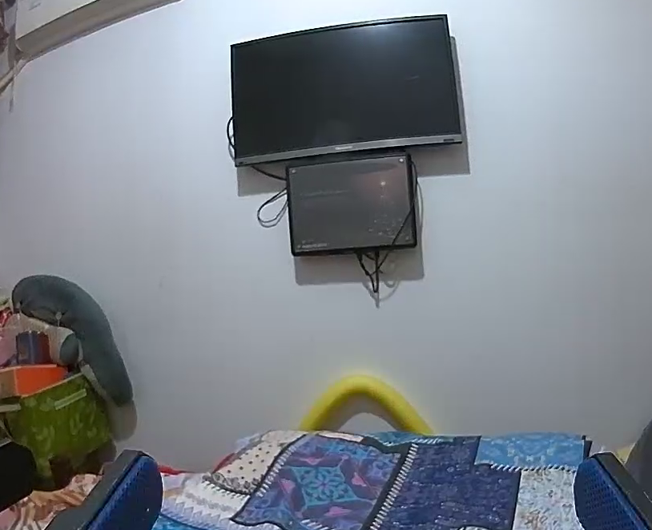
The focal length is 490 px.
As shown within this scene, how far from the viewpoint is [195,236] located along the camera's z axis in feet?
5.562

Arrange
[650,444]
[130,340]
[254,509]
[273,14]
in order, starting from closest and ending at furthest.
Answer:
[254,509], [650,444], [273,14], [130,340]

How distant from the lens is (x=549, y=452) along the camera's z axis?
715mm

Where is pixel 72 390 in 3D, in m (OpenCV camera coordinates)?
(-0.927, 0.424, 1.588)

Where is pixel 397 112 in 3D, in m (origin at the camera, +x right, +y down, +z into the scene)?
(0.213, -0.472, 1.470)

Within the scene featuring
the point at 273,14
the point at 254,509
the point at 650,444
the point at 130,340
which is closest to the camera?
the point at 254,509

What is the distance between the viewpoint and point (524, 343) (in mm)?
1474

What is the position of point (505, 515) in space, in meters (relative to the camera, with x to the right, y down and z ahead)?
(0.254, 0.355, 0.609)

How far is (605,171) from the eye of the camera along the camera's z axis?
4.577ft

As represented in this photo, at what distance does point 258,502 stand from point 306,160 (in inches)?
43.27

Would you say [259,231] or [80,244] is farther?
[80,244]

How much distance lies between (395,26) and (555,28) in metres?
0.542

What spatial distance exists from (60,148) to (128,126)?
36.0 centimetres

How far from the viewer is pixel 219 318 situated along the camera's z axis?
168.6 cm

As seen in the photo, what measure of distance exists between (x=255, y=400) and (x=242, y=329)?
0.833 feet

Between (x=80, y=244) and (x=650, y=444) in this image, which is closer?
(x=650, y=444)

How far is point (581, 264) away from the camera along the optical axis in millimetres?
1425

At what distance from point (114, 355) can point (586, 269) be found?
165.6cm

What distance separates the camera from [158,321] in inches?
68.34

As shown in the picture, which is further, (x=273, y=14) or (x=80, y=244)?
(x=80, y=244)

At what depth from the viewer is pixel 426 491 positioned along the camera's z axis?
713 millimetres

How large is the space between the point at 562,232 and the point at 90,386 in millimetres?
1732

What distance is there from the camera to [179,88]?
1696mm
